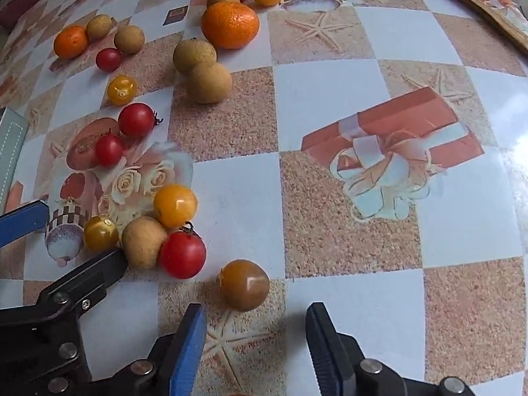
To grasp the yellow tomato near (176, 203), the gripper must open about 21 mm.
